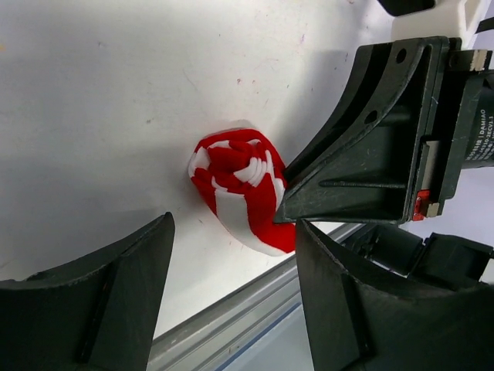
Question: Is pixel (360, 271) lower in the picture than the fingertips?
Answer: Yes

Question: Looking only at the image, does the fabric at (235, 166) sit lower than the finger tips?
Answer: No

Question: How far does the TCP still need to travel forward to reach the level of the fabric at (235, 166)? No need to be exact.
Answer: 0.02 m

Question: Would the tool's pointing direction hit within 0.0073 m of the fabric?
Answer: No

